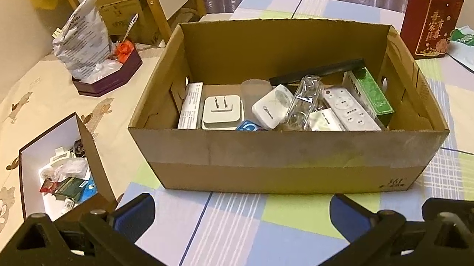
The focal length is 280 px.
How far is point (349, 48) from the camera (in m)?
0.394
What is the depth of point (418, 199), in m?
0.306
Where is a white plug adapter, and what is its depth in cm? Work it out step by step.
Position in the image: (271, 108)
Edge pixels: (265, 95), (283, 118)
Size in the image = √((283 − 265)² + (118 − 95)²) = 29 px
Real size ≈ 4.0 cm
Depth = focal length × real size ÷ size in the image = 280 × 4.0 ÷ 29 = 38.6 cm
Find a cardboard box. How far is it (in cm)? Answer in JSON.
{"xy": [214, 53], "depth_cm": 42.7}
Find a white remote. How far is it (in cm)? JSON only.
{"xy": [341, 101], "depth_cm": 38.3}
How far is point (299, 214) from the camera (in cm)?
31.8
